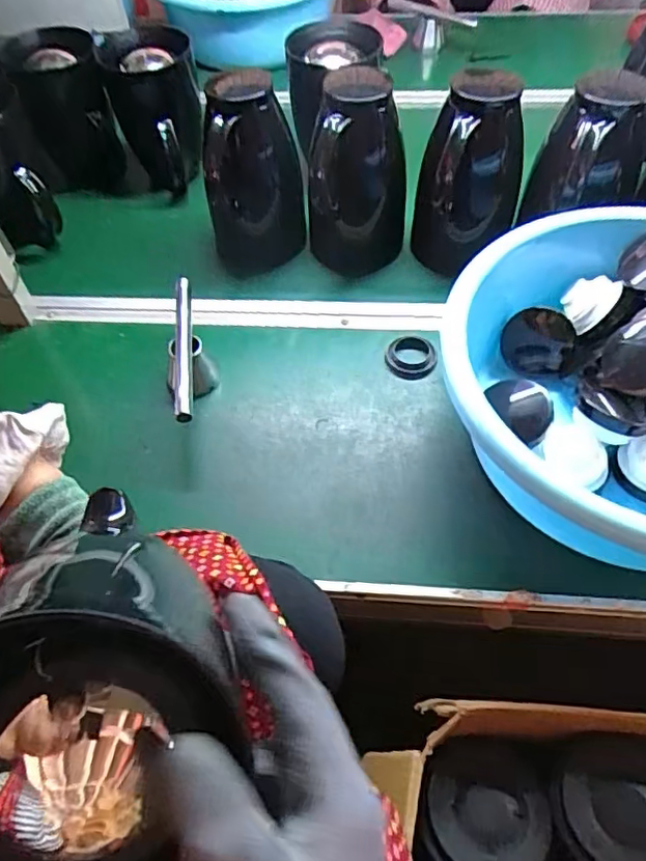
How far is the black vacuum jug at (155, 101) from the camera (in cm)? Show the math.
Endpoints: (136, 24), (179, 198)
Actual size: about 24.1 cm
Size in pixels = sqrt((179 - 136)^2 + (198 - 24)^2) = 179 px
Focal length: about 610 px
Depth = focal length * actual size / size in pixels = 610 * 24.1 / 179 = 82.1 cm
